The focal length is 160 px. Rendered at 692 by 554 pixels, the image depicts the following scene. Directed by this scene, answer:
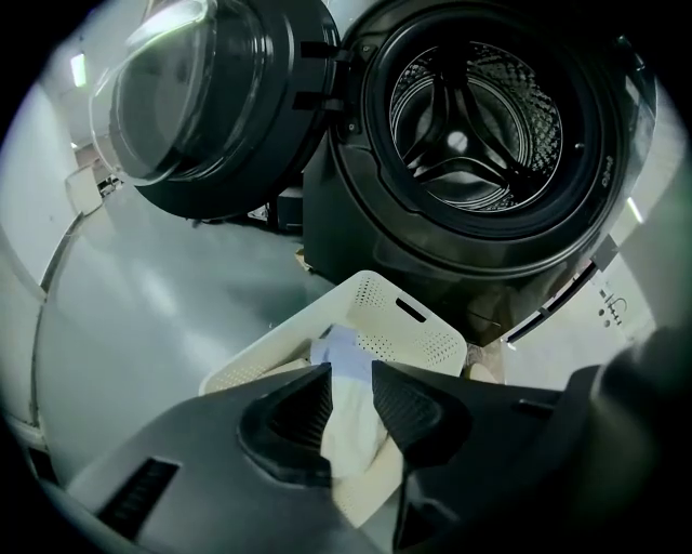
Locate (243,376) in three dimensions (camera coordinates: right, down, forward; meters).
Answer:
(-0.153, 0.141, 0.194)

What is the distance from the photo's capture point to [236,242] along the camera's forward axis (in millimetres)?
571

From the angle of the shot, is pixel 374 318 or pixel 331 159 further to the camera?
pixel 374 318

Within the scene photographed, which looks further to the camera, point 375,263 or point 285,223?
point 285,223

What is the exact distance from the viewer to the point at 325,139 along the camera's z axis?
9.01 inches

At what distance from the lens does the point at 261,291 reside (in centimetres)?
45.5

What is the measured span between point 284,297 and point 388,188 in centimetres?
38.5

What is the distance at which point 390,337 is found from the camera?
356 mm

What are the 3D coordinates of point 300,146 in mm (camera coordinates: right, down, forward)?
(-74, -203, 202)

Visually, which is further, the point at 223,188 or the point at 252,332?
the point at 252,332

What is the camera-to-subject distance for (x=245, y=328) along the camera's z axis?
371mm

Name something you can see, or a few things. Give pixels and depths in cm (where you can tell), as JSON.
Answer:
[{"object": "basket", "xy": [416, 324], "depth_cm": 31.4}, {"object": "white cloth", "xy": [351, 434]}, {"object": "empty drum", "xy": [476, 120]}]

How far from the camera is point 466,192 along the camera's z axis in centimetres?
48.8

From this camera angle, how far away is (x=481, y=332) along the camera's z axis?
0.346 m

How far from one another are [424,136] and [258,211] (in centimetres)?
67.7

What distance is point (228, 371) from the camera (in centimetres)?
17.8

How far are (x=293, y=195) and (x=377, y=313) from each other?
1.388 feet

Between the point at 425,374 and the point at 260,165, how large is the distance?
31.8cm
